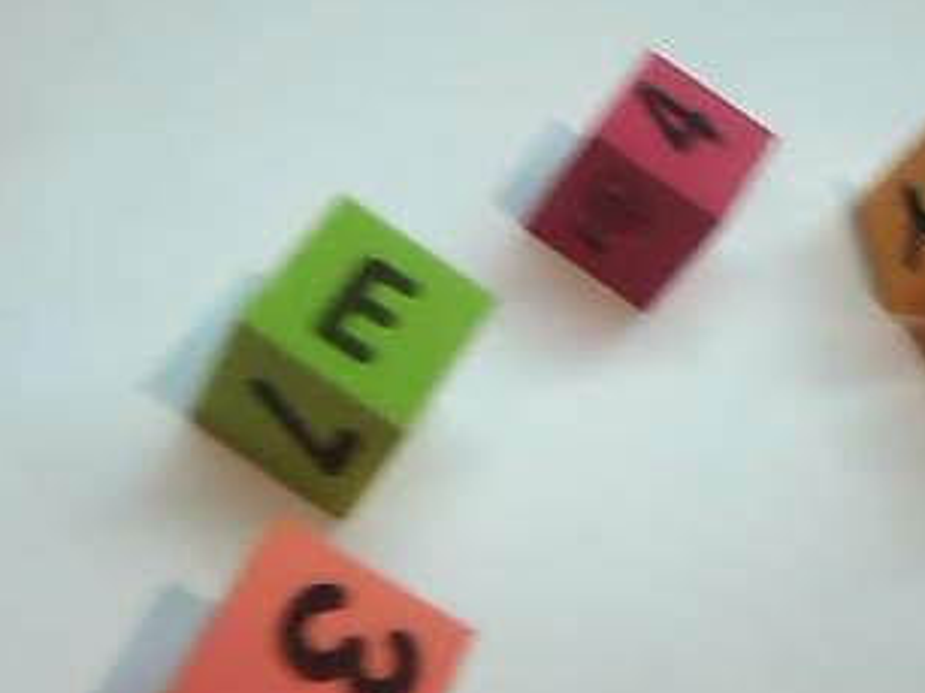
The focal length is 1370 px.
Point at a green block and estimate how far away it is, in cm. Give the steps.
Location: (346, 343)
Endpoints: (263, 466), (412, 242)
Apparent span = sqrt((412 - 263)^2 + (466 - 242)^2) = 269 px
Real span: about 6.9 cm
Depth = focal length * real span / apparent span = 1370 * 6.9 / 269 = 35.1 cm
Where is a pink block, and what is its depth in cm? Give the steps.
Location: (660, 170)
Endpoints: (586, 272), (713, 94)
Apparent span = sqrt((713 - 586)^2 + (272 - 94)^2) = 219 px
Real span: about 6.9 cm
Depth = focal length * real span / apparent span = 1370 * 6.9 / 219 = 43.2 cm
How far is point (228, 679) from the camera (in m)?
0.270
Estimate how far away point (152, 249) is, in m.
0.385
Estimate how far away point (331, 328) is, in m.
0.331
